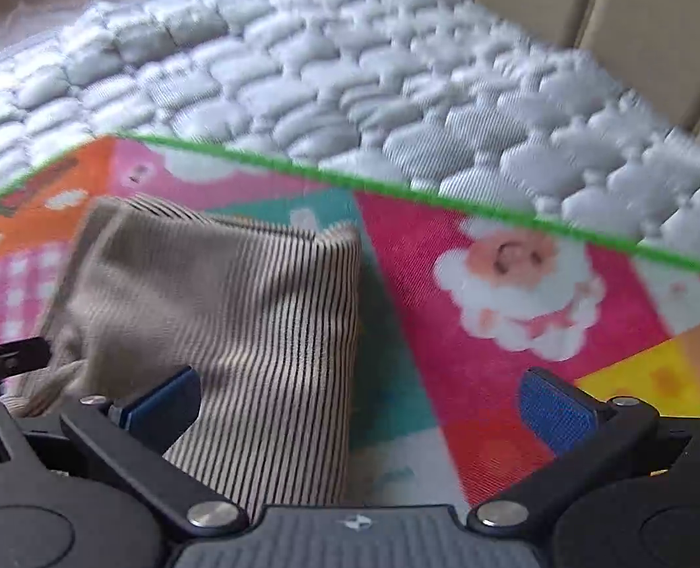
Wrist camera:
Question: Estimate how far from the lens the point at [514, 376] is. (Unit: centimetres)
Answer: 28.9 cm

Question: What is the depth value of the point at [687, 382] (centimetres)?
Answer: 27.7 cm

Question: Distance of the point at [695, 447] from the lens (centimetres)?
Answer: 6.8 cm

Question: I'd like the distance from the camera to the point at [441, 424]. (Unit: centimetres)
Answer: 27.5 cm

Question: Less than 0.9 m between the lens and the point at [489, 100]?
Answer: yep

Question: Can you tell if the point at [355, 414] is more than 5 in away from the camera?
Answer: yep

